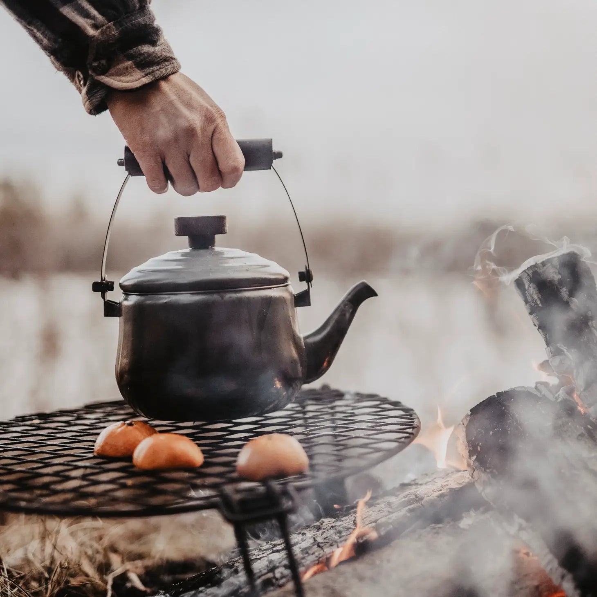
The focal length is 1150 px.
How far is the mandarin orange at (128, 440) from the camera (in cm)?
83.5
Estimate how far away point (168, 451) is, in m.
0.805
